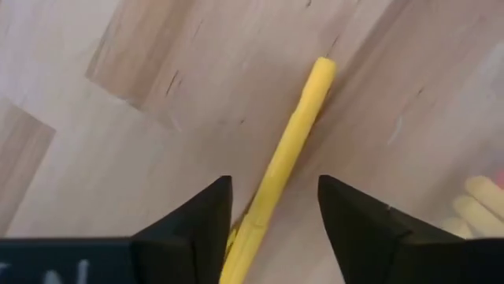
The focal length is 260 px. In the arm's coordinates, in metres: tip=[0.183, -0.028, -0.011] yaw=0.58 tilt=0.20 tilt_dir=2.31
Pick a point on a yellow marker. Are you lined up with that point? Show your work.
Yellow marker: at (293, 154)
Spot straight below the gripper: (277, 188)
Offset right in the image ≈ 0.006 m
Offset up in the image ≈ 0.015 m
Image right, in the arm's axes = (cos(yaw), sin(yaw)) = (cos(0.58), sin(0.58)) = (0.836, 0.548)
Image up, in the arm's axes = (-sin(yaw), cos(yaw)) = (-0.548, 0.836)
Move = offset right * image right + offset up * image up = 0.006 * (0.836, 0.548) + 0.015 * (-0.548, 0.836) = (-0.003, 0.016) m
New position = tip + move = (0.183, -0.028) + (-0.003, 0.016) = (0.180, -0.012) m
Length of the move = sqrt((-0.003)^2 + 0.016^2) = 0.016 m
Lined up (within 0.02 m)? 0.016 < 0.02, so yes
